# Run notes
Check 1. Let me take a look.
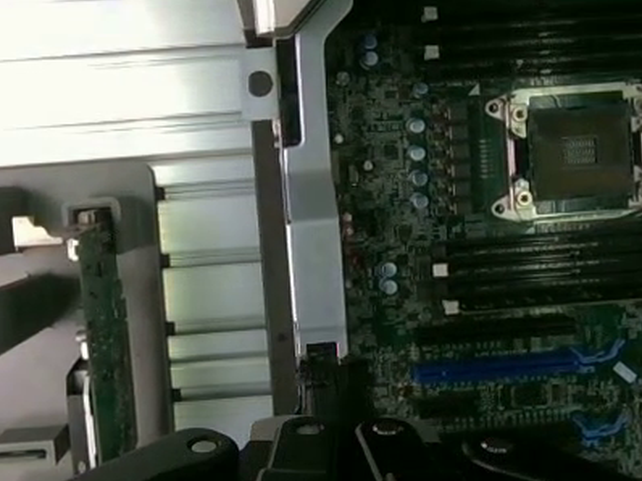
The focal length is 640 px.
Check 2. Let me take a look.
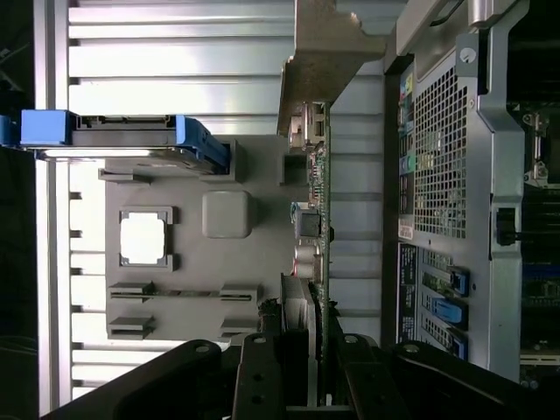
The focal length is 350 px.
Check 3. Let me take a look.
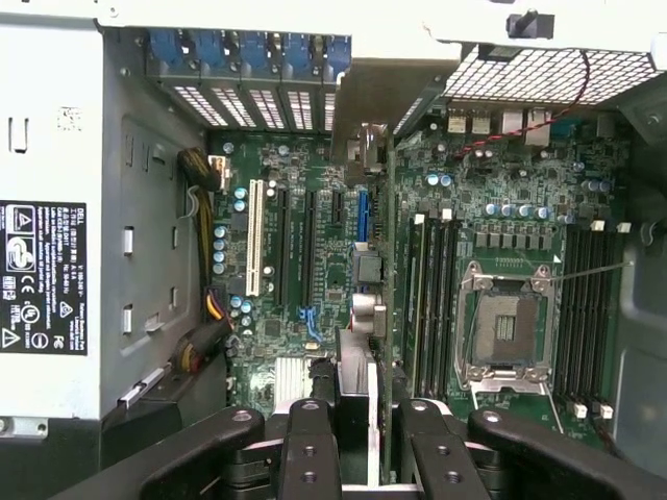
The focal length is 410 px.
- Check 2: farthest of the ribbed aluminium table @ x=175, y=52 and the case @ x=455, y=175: ribbed aluminium table
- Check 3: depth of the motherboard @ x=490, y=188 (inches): 12.5
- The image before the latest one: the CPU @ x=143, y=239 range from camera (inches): 13.3
